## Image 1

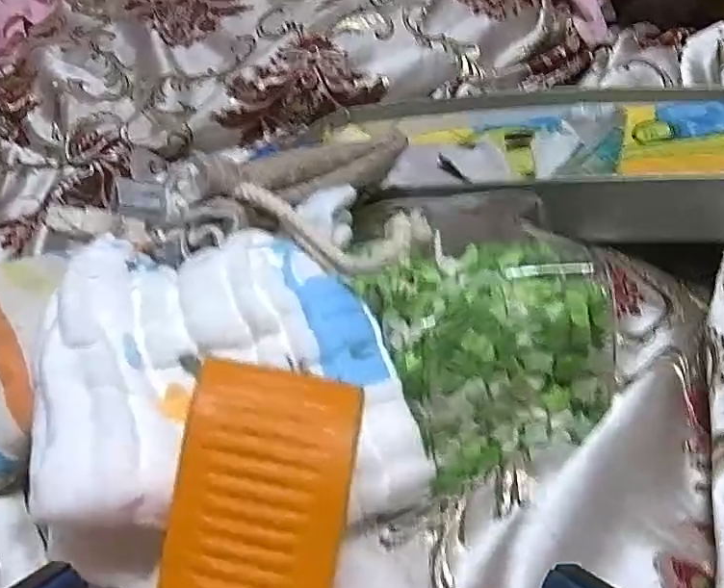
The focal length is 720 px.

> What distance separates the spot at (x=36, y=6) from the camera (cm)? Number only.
95.2
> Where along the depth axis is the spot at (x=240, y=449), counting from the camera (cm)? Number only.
15.7
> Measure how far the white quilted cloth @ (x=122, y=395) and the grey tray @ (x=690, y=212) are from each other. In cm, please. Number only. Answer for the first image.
28.3
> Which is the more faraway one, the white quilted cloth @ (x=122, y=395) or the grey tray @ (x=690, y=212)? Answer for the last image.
grey tray
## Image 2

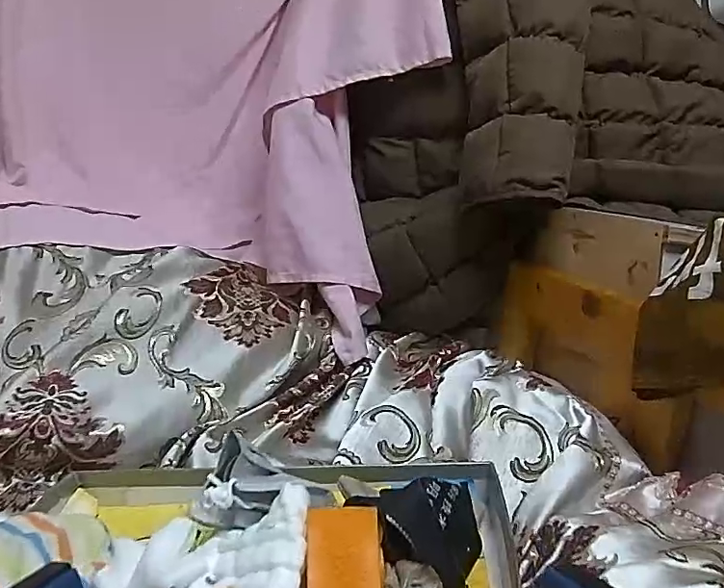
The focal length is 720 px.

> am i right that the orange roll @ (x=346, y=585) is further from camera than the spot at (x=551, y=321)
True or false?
False.
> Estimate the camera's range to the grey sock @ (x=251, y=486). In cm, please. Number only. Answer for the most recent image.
41.7
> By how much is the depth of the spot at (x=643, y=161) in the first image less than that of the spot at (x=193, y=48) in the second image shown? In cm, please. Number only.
64.4
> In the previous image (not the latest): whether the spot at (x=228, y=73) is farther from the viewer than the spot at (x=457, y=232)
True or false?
True.
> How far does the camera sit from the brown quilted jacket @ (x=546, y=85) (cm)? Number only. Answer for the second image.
72.5
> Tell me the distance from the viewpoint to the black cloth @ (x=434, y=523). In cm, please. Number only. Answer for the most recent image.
39.2
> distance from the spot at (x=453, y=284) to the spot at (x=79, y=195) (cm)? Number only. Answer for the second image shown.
55.7
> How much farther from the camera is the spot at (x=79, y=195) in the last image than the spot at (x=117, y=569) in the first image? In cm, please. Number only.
79.4
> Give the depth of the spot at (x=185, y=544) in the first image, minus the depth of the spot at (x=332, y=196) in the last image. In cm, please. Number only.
-73.2
